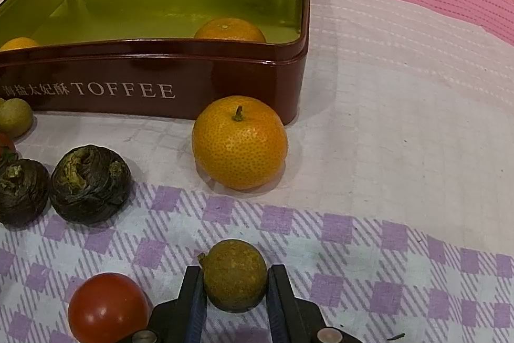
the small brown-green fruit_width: 0.9 inches.
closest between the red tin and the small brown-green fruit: The small brown-green fruit.
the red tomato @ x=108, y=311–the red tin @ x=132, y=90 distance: 4.2 inches.
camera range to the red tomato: 4.0 inches.
